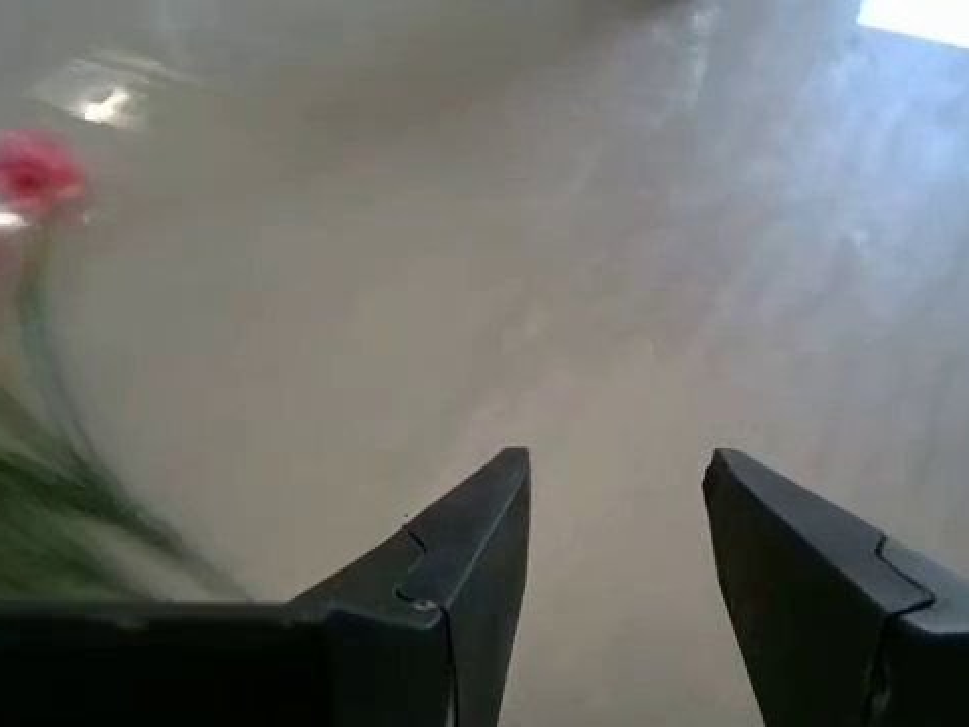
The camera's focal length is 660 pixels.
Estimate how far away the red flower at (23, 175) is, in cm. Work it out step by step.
Actual span ~ 3.2 cm
Opposite edges: (0, 195), (60, 144)
Span in the image = sqrt((60 - 0)**2 + (195 - 144)**2) = 79 px
Distance = focal length * actual span / span in the image = 660 * 3.2 / 79 = 26.7 cm
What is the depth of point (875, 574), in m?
0.07
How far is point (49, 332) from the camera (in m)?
0.23
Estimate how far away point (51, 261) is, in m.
0.24
